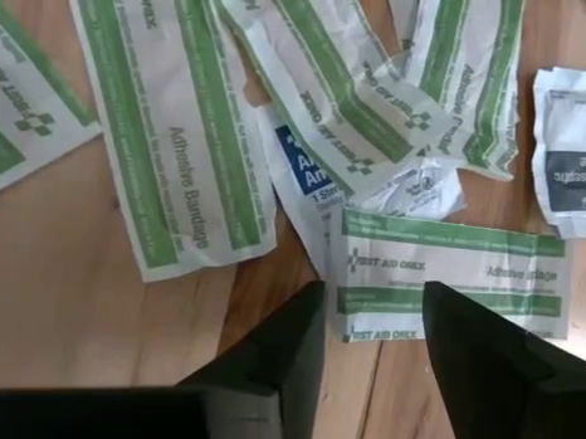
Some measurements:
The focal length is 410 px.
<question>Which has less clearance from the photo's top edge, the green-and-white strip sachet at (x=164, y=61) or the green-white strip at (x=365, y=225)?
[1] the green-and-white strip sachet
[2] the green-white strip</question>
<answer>[1] the green-and-white strip sachet</answer>
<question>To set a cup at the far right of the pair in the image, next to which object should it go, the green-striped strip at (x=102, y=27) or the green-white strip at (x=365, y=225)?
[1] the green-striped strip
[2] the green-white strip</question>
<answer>[2] the green-white strip</answer>
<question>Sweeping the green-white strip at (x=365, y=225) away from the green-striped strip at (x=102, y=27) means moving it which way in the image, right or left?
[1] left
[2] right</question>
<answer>[2] right</answer>
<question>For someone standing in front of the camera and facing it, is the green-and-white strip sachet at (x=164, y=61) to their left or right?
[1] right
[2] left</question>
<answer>[1] right</answer>
